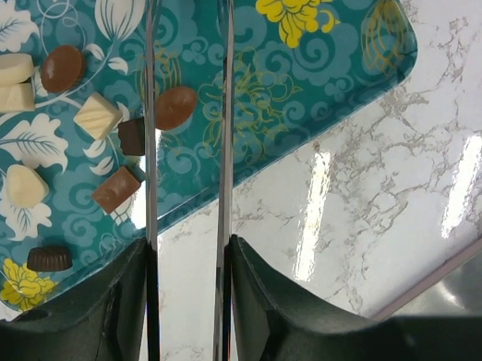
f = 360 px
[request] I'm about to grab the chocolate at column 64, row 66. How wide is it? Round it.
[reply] Around 3 cm, I'd say.
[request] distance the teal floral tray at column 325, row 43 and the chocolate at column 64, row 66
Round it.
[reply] My estimate is 18 cm.
